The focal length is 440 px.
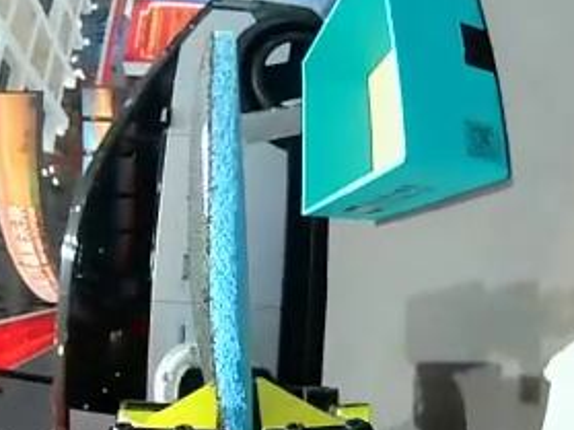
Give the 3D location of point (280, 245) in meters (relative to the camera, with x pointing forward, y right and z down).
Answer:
(2.784, -0.038, 0.196)

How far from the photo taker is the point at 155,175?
269.1 centimetres

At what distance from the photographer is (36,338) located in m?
6.364

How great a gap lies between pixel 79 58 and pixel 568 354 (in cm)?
830.1

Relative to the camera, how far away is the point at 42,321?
6521 mm

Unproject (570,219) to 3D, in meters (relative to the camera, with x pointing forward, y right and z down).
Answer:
(0.348, 0.269, 0.002)

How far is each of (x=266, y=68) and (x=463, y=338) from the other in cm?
268.1

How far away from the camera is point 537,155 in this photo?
0.396 m

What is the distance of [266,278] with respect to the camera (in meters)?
2.733

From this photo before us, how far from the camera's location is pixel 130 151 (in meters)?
2.636

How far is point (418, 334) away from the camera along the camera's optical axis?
0.610 m

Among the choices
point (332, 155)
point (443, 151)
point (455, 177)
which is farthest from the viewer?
point (332, 155)

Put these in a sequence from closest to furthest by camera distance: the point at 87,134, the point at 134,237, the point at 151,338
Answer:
the point at 151,338
the point at 134,237
the point at 87,134

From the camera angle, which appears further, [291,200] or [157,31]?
[157,31]

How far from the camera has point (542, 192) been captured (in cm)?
39.0

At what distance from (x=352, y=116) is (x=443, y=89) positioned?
0.383 metres

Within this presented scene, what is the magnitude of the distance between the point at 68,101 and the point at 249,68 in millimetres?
5252

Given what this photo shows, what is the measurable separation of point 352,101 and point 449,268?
397 mm

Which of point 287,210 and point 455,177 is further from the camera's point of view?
point 287,210

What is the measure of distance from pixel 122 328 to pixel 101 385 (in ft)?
1.328

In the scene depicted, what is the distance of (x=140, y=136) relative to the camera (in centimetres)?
265.8

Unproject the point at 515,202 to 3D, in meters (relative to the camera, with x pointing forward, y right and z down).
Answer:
(0.430, 0.250, -0.015)

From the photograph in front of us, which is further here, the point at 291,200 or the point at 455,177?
the point at 291,200
